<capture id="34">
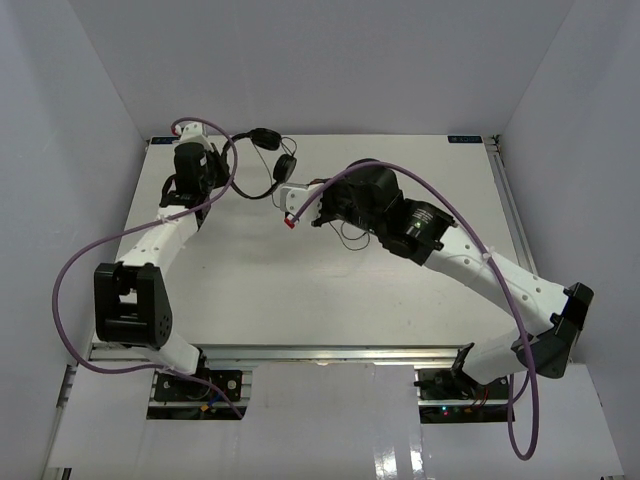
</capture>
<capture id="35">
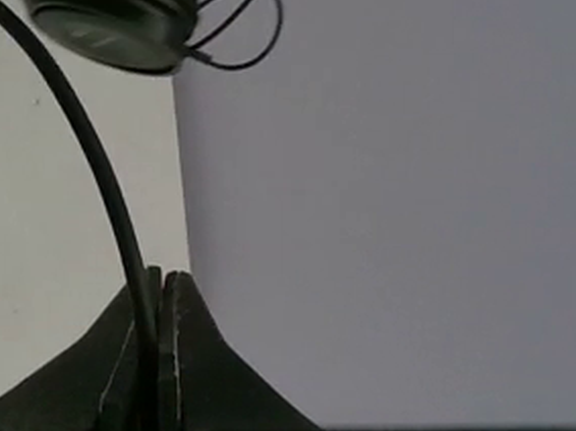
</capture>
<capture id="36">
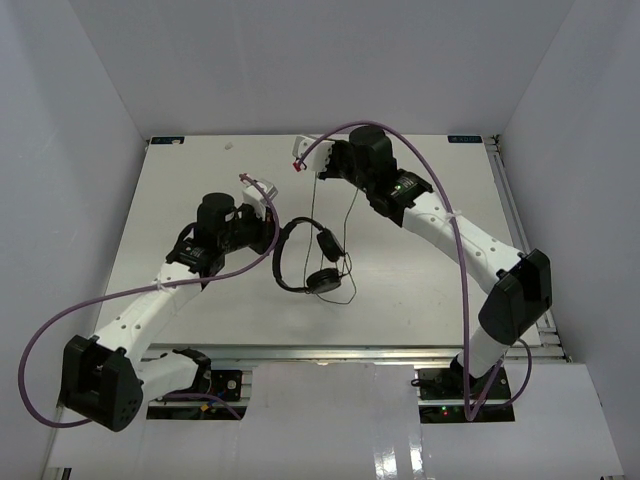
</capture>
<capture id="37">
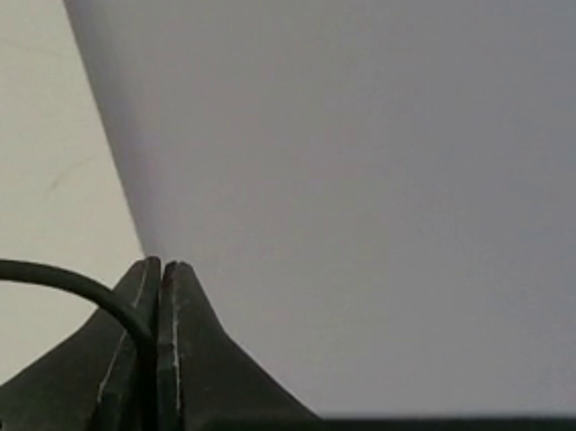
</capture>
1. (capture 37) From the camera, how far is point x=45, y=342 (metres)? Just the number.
0.510
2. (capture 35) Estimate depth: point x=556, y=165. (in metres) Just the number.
0.583
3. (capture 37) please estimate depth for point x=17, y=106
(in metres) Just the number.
0.499
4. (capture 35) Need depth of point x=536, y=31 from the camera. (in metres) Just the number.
0.574
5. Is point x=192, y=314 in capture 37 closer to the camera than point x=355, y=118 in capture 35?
yes
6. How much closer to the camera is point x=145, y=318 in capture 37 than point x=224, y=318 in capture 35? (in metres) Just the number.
0.626
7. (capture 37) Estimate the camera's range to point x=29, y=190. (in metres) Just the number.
0.505
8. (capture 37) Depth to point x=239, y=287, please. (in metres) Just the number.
0.607
